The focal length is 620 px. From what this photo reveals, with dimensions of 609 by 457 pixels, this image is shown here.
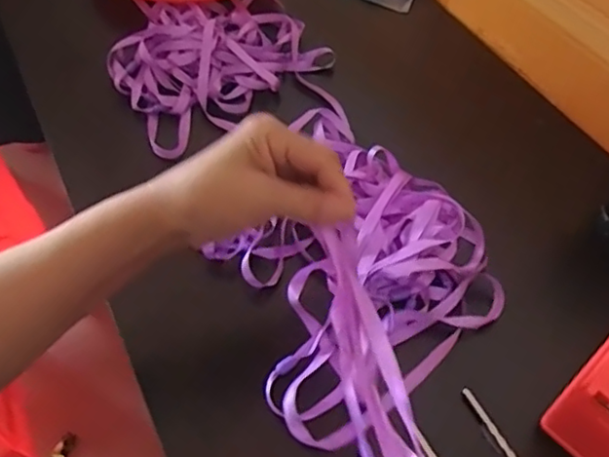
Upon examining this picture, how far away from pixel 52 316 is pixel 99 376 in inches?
35.44

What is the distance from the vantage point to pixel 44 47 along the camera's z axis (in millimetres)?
802

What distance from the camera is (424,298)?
488mm

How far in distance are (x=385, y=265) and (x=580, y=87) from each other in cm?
34.9

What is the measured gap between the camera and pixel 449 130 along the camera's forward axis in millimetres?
895

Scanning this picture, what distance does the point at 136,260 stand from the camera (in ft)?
1.233

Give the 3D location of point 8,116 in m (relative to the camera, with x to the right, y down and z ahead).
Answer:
(-0.518, -0.197, 1.104)

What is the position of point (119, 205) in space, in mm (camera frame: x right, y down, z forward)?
(-105, -14, 360)

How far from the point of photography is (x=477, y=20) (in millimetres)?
753

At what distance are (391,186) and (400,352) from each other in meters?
0.133

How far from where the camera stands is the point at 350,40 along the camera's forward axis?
839 mm

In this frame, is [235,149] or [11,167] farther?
[11,167]

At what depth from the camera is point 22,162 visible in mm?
1189

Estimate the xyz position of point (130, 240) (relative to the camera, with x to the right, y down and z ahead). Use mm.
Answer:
(-100, 6, 364)

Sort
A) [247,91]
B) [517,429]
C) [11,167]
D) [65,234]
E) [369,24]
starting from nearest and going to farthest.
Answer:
[65,234], [517,429], [247,91], [369,24], [11,167]

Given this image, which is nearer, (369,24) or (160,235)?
(160,235)

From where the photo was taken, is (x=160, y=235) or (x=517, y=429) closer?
(x=160, y=235)

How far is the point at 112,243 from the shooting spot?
36.3 cm

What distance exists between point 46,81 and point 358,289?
2.087 feet

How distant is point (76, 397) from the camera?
119.0 cm

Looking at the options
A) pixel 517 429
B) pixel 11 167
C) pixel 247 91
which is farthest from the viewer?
pixel 11 167

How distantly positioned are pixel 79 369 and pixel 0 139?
0.441m

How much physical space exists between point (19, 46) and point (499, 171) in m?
0.665
